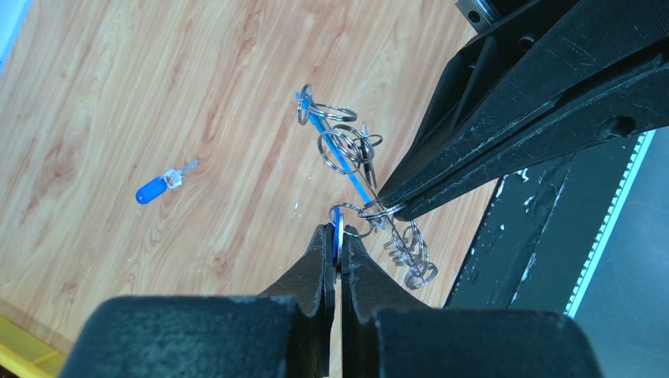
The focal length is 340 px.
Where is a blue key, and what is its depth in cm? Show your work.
Pixel: (154, 188)
Edge pixels: (136, 200), (165, 181)
Size in pixels = sqrt((165 - 136)^2 + (200 - 181)^2) = 35 px
Actual size ≈ 4.8 cm
Depth = focal length * actual size / size in pixels = 340 * 4.8 / 35 = 46.6 cm
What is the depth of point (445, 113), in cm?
15.3
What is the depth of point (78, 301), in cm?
46.5
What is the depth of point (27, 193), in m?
0.485
